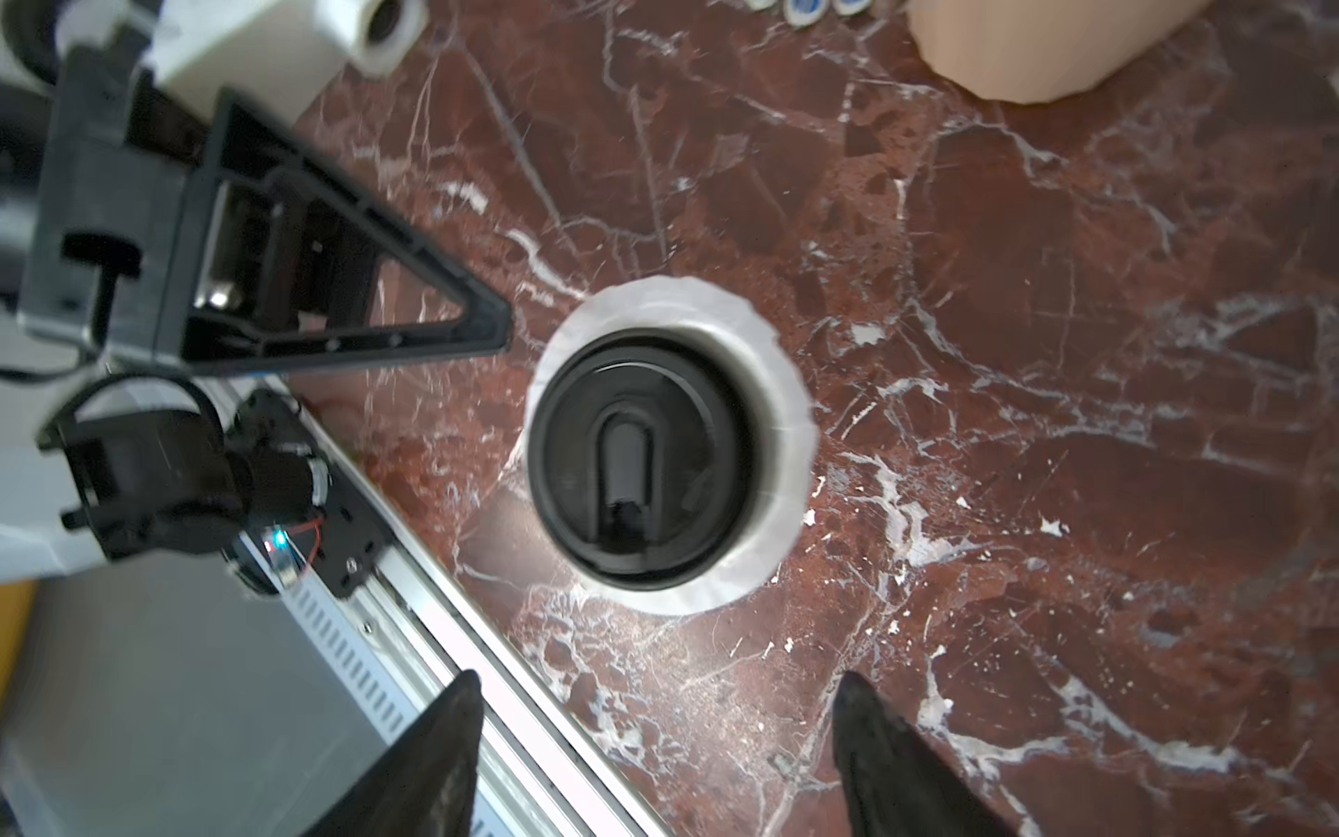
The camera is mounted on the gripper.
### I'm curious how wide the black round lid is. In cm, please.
8.0 cm

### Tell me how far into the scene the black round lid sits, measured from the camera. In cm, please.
15.8 cm

